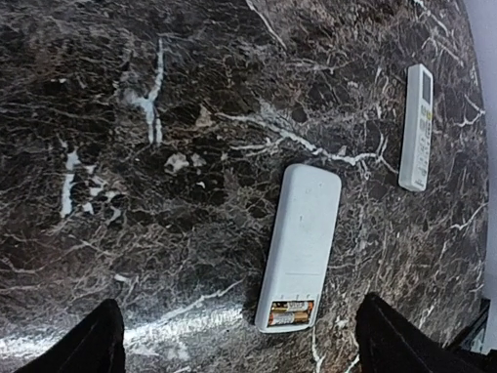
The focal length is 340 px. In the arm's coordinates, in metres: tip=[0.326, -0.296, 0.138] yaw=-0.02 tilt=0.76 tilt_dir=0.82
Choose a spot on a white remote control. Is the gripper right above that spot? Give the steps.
White remote control: pixel (419, 113)
Where the gripper would land: (136, 248)
Gap right in the image ≈ 0.301 m
Gap up in the image ≈ 0.107 m
Image right, in the arm's axes = (cos(yaw), sin(yaw)) = (cos(-0.02), sin(-0.02)) = (1.000, -0.020)
Image up, in the arm's axes = (-sin(yaw), cos(yaw)) = (0.020, 1.000)
Move = gap right · image right + gap up · image up = 0.301 · (1.000, -0.020) + 0.107 · (0.020, 1.000) = (0.303, 0.101) m
Goal = tip + move = (0.326, -0.296) + (0.303, 0.101) = (0.629, -0.195) m
Distance to move = √(0.303² + 0.101²) = 0.319 m
Lined up (within 0.02 m)? 0.319 ≥ 0.02, so no
